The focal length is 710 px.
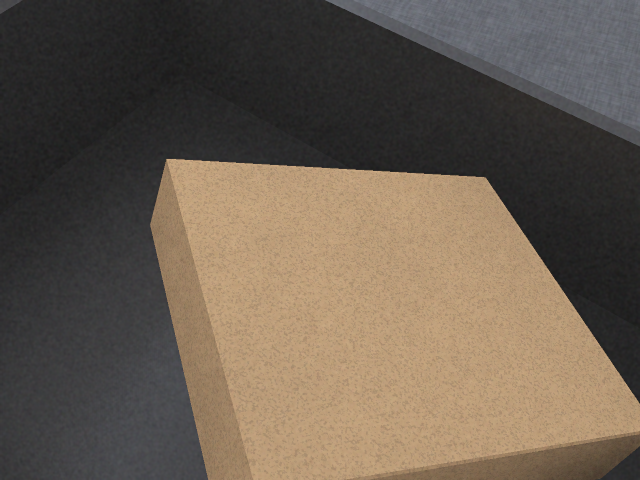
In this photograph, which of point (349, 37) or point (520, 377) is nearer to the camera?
point (520, 377)

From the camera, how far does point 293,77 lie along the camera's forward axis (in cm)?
43.9

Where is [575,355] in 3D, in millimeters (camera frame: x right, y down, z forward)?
(98, 44, 273)

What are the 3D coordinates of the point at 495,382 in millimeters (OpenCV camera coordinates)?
(61, 50, 249)

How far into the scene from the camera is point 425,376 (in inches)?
9.44

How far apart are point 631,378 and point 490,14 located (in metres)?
0.316

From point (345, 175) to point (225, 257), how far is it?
81 mm

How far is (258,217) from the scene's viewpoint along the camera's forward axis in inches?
10.58

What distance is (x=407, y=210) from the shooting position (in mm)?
304

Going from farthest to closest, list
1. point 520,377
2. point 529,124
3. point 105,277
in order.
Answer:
point 105,277 > point 529,124 > point 520,377

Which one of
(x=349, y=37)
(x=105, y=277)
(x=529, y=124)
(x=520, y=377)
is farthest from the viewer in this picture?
(x=105, y=277)

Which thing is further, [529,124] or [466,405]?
[529,124]

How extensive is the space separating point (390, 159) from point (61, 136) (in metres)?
0.206

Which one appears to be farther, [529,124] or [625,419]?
[529,124]

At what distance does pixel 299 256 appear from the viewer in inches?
10.28

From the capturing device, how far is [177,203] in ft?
0.859

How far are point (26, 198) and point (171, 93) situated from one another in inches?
4.90

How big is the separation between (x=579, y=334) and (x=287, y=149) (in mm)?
248

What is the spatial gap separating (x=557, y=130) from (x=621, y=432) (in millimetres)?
151

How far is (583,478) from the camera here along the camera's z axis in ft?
0.903

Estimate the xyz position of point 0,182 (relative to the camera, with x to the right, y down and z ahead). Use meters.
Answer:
(-0.190, -0.034, 0.424)

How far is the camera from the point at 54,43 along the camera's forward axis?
405 millimetres

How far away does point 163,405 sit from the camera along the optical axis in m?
0.368
